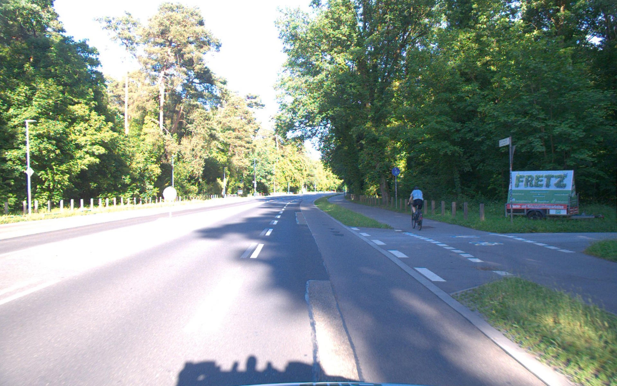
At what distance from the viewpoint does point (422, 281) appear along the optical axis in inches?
350

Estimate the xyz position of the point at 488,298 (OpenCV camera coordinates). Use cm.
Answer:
(251, 148, 745)

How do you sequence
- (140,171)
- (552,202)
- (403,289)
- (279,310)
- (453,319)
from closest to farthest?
1. (453,319)
2. (279,310)
3. (403,289)
4. (552,202)
5. (140,171)

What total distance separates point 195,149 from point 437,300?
203 feet

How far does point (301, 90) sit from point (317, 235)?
31.7 metres

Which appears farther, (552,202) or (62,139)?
(62,139)

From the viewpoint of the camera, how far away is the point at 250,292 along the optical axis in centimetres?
795

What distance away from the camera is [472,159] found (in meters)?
30.1

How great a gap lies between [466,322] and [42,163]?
3478 cm

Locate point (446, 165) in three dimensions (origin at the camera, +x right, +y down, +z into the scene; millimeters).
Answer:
(8470, -1480, 32966)

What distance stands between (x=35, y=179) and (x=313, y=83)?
2193 centimetres

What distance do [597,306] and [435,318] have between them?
1962mm

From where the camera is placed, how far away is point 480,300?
24.4 ft

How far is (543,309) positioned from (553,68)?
20023mm

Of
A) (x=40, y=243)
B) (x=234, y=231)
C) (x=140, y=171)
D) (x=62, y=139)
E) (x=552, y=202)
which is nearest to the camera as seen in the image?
(x=40, y=243)

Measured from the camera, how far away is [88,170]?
3825cm

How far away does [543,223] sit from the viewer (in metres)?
19.2

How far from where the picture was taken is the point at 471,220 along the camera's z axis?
21858 millimetres

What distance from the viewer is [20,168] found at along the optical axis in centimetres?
3227

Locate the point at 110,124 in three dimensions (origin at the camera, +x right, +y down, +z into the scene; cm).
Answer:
(-1817, -558, 4642)

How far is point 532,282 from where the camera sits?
863cm

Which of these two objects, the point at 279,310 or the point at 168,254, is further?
the point at 168,254

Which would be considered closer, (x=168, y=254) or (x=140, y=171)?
(x=168, y=254)
